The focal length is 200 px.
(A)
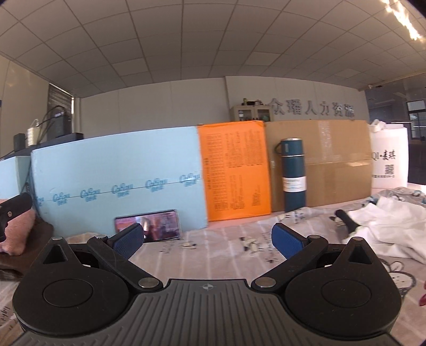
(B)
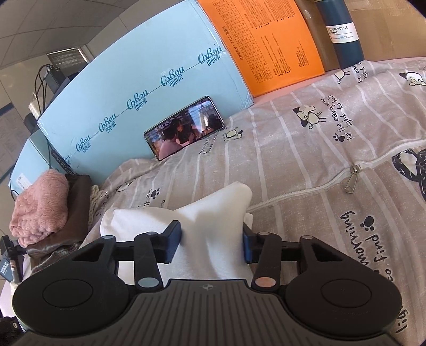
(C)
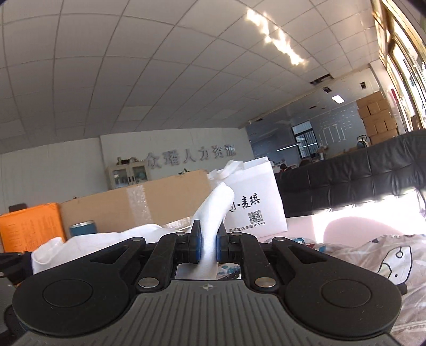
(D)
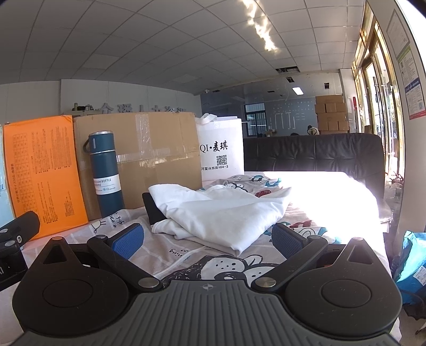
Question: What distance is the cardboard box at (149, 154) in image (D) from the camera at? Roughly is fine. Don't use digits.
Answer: twenty-two inches

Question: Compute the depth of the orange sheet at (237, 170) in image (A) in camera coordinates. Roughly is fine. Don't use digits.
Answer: twenty-two inches

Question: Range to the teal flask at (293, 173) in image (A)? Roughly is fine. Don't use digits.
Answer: nineteen inches

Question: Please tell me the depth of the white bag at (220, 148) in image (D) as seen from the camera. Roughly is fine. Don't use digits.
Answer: thirty-one inches

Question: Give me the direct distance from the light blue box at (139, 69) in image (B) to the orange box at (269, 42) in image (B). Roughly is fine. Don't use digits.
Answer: eleven inches

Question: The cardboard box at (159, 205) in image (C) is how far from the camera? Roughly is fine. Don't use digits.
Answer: nineteen inches

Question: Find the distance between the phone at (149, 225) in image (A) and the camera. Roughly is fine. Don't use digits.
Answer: eighteen inches

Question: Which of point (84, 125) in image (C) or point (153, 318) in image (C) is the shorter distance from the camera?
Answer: point (153, 318) in image (C)

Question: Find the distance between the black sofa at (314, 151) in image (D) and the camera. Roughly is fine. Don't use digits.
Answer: fifty-eight inches

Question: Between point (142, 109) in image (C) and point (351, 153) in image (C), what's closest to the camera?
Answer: point (351, 153) in image (C)

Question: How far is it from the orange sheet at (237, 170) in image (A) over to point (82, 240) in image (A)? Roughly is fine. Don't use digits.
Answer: eighteen inches

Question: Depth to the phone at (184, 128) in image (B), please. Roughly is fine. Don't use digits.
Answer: fifteen inches

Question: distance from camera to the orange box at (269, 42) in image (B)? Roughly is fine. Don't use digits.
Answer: fourteen inches

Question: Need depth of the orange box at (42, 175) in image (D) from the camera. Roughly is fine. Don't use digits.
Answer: fourteen inches

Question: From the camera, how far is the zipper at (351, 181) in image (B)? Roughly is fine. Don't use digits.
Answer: six inches

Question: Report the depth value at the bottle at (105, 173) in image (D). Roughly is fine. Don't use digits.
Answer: sixteen inches

